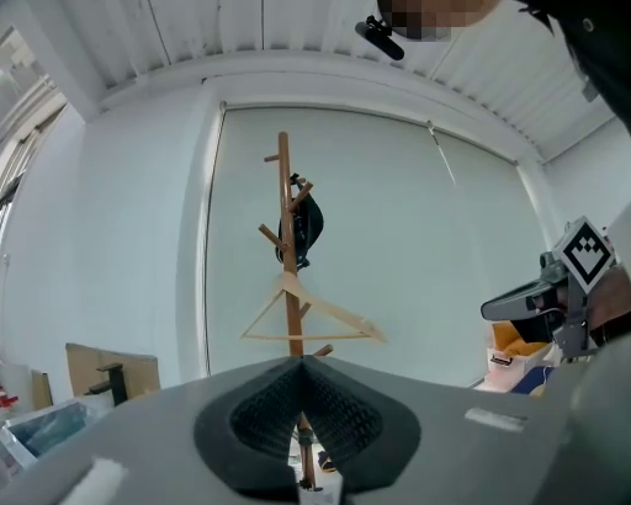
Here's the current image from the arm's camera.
Tell me the distance from the viewpoint to the point at column 215, row 125. Round it.
101 cm.
By what amount is the point at column 351, row 201 deeper than the point at column 148, row 338? Round it.
55 cm.
Please report the distance between the lens and the point at column 139, row 307. Round it.
52 cm.
The point at column 446, row 217 vs the point at column 452, row 325: is the first one farther from the camera? True or false?
True.
how far apart the point at column 139, row 307 and the point at column 452, row 325
Round it.
157 cm.
Q: distance between the point at column 351, row 201 and the point at column 215, row 125? Round it.
102 cm.
